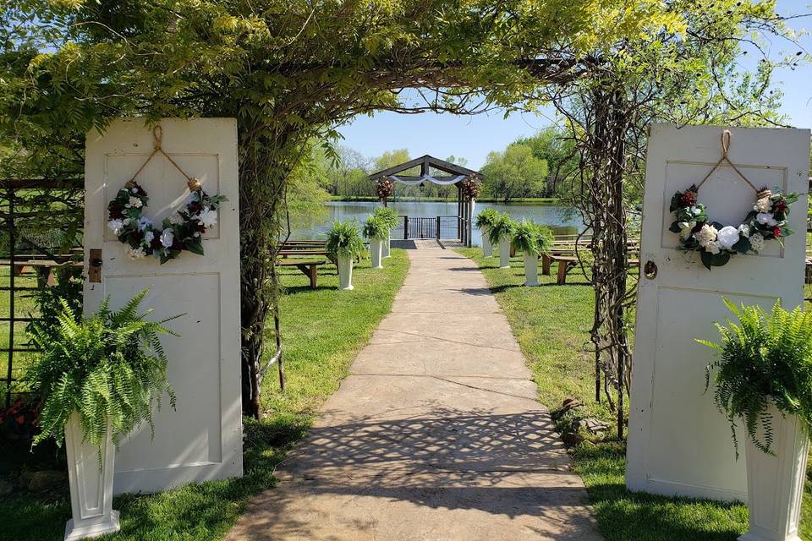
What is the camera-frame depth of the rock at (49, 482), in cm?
340.2
